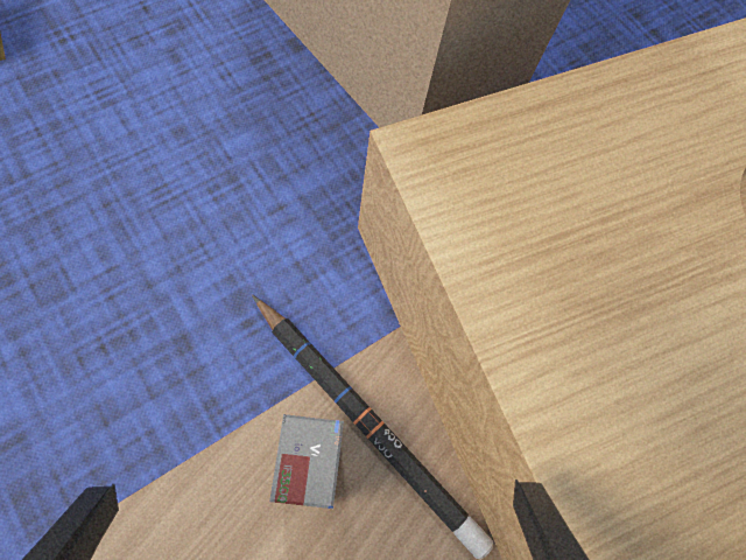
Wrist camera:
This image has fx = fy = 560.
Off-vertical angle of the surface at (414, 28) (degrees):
0
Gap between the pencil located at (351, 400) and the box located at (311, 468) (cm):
0.7
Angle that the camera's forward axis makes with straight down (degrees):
21
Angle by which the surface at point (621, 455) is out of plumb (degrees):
90
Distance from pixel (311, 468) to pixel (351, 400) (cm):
5.5
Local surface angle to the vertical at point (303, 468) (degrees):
90
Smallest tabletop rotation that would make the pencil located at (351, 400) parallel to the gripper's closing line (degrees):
47
